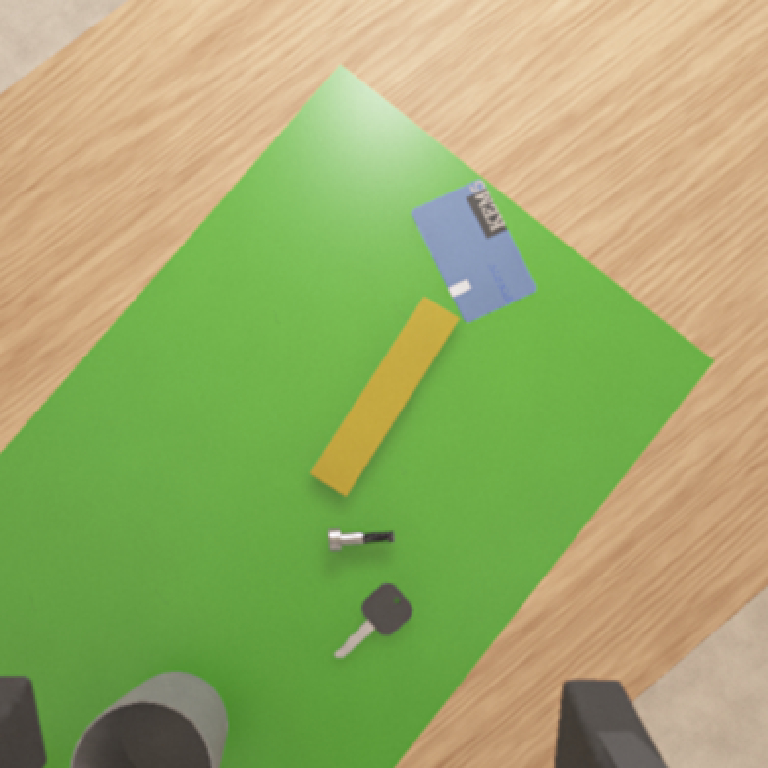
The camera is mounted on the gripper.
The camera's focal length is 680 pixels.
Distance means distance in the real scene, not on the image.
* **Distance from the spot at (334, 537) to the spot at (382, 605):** 5.5cm
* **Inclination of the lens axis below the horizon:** 79°
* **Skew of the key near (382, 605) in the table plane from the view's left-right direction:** 42°
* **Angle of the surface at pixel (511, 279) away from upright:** 90°
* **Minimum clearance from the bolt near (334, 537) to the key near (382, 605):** 2.6cm
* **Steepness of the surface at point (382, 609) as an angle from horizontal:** 0°
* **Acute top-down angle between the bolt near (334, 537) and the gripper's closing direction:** 3°
